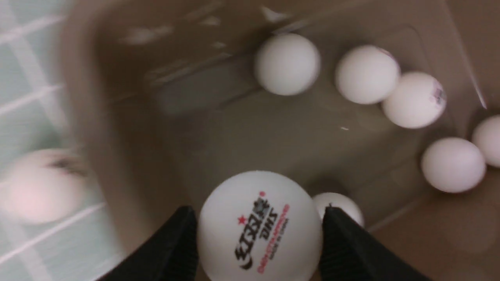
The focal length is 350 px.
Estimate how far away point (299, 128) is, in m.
0.249
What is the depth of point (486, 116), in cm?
28.6
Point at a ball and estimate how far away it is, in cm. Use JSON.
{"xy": [259, 235], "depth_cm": 9.8}
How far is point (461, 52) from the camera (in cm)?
28.4
